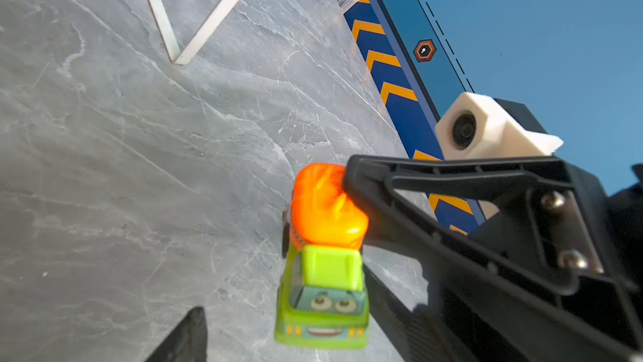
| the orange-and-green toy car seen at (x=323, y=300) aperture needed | 2.5 centimetres |
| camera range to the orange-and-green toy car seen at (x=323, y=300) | 8.8 centimetres |
